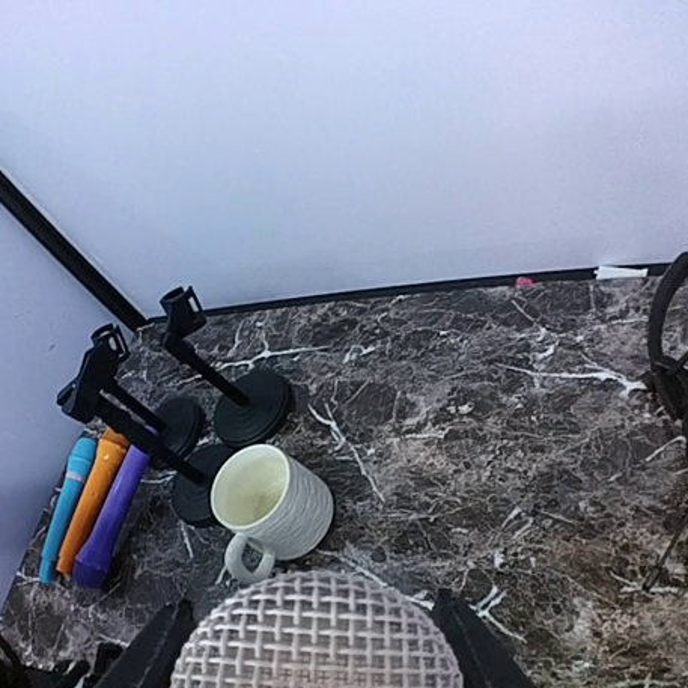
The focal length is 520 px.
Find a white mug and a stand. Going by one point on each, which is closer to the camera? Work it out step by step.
White mug: at (286, 520), depth ≈ 45.9 cm
Stand: at (253, 407), depth ≈ 64.2 cm
Comparison: 45.9 < 64.2
Answer: white mug
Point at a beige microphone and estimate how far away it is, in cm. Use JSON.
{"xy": [306, 646], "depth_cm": 6.1}
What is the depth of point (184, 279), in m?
0.844
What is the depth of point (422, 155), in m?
0.512
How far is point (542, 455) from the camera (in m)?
0.441
